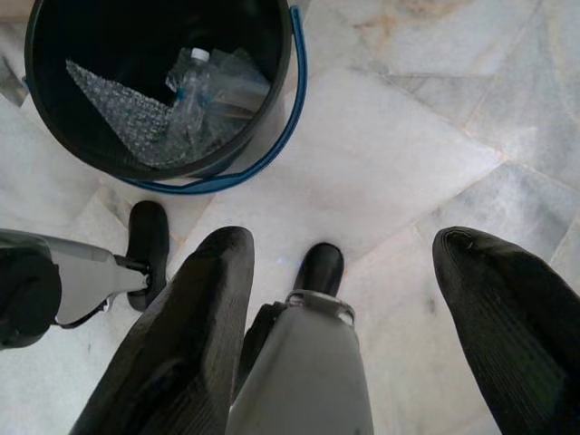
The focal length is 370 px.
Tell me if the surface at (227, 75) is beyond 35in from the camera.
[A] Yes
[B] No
B

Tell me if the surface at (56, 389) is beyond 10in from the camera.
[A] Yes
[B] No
A

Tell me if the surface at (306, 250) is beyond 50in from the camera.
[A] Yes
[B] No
B

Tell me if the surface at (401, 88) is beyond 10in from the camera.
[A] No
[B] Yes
B

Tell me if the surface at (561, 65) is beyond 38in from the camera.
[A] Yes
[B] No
B

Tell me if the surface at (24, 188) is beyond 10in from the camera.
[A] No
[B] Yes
B

